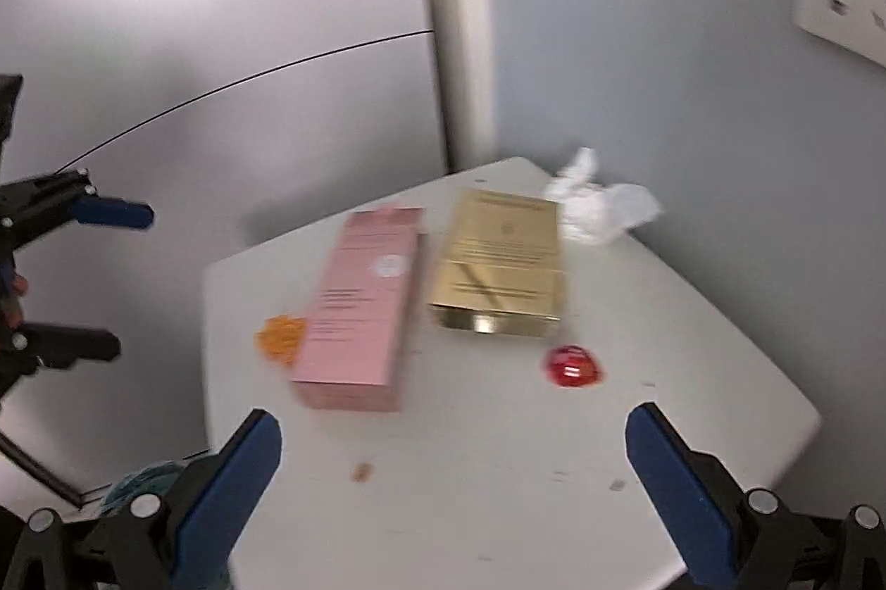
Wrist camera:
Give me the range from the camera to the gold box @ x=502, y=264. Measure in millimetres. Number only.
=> 260
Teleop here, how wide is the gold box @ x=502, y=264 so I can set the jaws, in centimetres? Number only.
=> 7.7
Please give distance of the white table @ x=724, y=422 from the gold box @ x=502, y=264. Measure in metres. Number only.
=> 0.161
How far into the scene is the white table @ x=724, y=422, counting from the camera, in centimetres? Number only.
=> 19.7
